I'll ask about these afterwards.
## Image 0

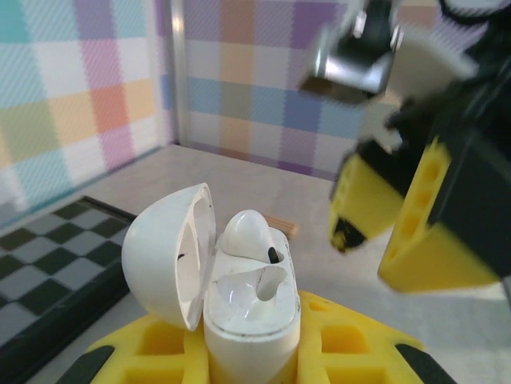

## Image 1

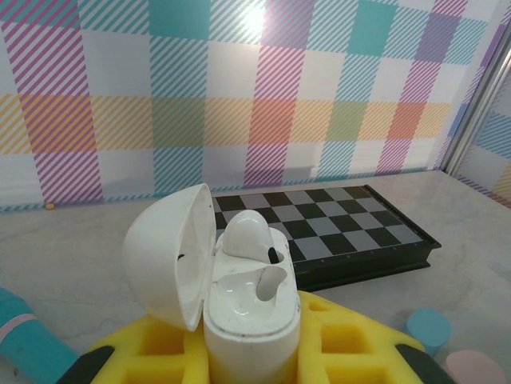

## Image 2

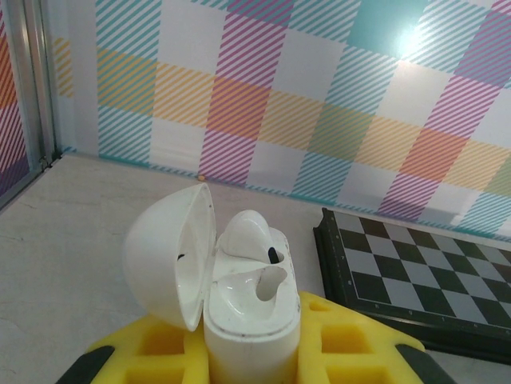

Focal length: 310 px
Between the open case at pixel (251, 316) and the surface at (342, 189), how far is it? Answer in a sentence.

The real-world distance between the surface at (342, 189) and the open case at pixel (251, 316) is approximately 55.2 cm.

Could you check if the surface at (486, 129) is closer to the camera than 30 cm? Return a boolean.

false

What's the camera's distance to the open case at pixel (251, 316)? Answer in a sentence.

From the viewpoint of this photo, the open case at pixel (251, 316) is 6.2 cm away.

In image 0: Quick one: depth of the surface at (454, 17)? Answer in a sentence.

Relative to the camera, the surface at (454, 17) sits at a depth of 17.8 cm.

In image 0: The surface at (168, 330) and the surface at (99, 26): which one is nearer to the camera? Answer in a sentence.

Between the surface at (99, 26) and the surface at (168, 330), the nearer to the camera turns out to be the surface at (168, 330).

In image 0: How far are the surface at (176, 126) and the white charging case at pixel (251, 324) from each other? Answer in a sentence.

The segment joining the surface at (176, 126) and the white charging case at pixel (251, 324) has a length of 85.6 cm.

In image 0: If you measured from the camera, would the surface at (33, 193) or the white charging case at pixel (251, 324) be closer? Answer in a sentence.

Of the two, the surface at (33, 193) and the white charging case at pixel (251, 324), the one nearest the camera is the white charging case at pixel (251, 324).

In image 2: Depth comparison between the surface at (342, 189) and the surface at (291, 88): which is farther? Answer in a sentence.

Of the pair the surface at (342, 189) and the surface at (291, 88), the one farther out is the surface at (342, 189).

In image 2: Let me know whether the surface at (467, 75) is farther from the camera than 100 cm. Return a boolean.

false

